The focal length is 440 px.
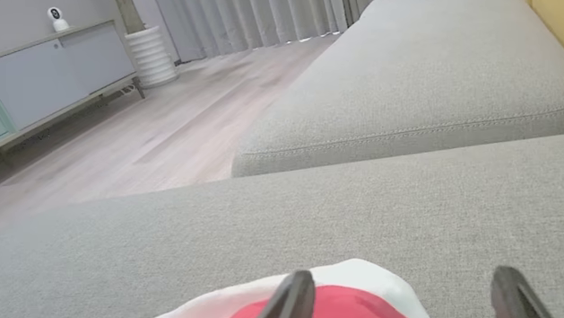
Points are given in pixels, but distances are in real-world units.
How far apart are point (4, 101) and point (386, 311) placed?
105.83 inches

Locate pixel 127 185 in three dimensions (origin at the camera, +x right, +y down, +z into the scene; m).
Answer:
(-0.553, 0.109, 1.827)

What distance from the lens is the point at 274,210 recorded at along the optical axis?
0.39 m

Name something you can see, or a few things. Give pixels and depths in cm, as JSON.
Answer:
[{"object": "grey sofa", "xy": [559, 194], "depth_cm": 26.6}, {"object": "wood floor", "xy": [181, 131], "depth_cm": 232.2}]

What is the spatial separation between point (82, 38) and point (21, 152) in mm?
725

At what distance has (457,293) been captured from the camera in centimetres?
21.5

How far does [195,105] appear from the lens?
275.3cm

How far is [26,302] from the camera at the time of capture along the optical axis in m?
0.38

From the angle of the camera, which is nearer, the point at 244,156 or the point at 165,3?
the point at 244,156

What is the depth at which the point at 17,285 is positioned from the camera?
42.0cm

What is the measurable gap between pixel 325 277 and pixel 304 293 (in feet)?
0.30

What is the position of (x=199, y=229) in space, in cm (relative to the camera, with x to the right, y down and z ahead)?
(-6.8, 6.0, 39.8)

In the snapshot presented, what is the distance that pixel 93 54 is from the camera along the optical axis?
3.05 m

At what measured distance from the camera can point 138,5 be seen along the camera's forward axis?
3.97 metres

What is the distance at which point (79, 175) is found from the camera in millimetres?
2120

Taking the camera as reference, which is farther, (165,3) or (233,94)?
(165,3)

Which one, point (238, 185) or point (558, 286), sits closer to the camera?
point (558, 286)

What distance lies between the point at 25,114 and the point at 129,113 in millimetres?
580
